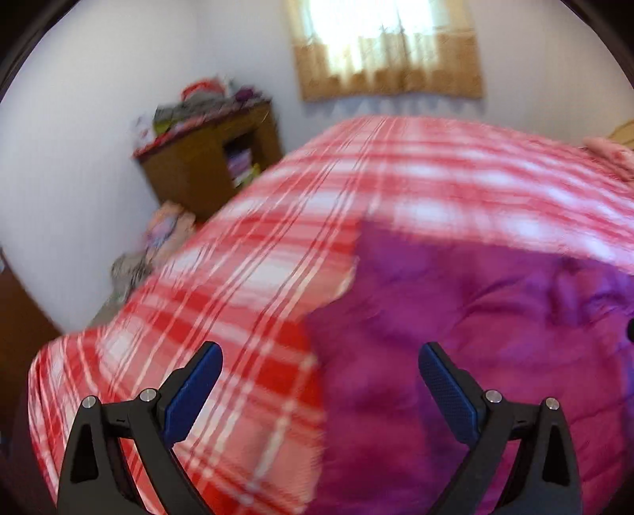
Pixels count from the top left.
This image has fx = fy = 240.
Pixel (x=478, y=222) vs pixel (x=250, y=137): is the first one farther from the camera?
A) Yes B) No
B

Pick the nearer of pixel (x=465, y=243) and pixel (x=455, y=113).
A) pixel (x=465, y=243) B) pixel (x=455, y=113)
A

Can you tell how far pixel (x=460, y=102) is from the camera?
A) 0.6m B) 1.3m C) 2.8m D) 0.3m
B

Would you say pixel (x=346, y=76) or pixel (x=343, y=417) is farther from the camera?
A) pixel (x=346, y=76) B) pixel (x=343, y=417)
A

Using depth, how far is pixel (x=343, y=417) from pixel (x=346, y=76)?
A) 2.1m B) 1.4m
A

